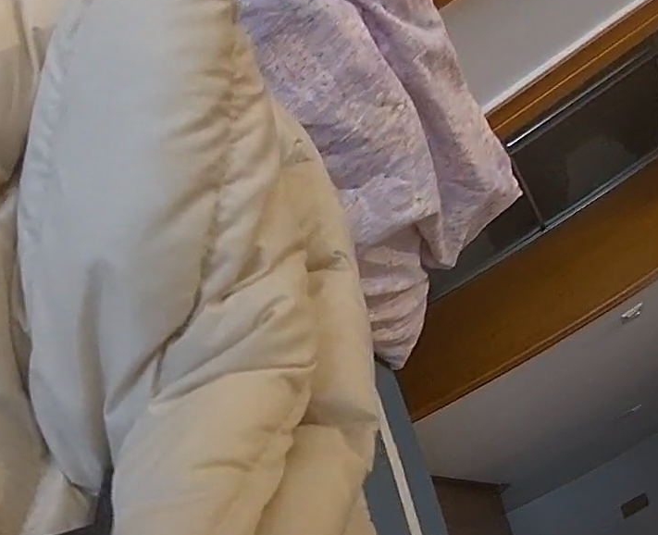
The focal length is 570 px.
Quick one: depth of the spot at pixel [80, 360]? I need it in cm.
9.3 centimeters
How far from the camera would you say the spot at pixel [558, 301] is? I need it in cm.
156.8 centimeters
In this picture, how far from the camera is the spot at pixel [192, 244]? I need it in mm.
92 millimeters
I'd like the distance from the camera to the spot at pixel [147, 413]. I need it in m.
0.087 meters
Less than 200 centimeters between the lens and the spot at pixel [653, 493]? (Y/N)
N
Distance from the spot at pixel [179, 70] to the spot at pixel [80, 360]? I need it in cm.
5.5 centimeters
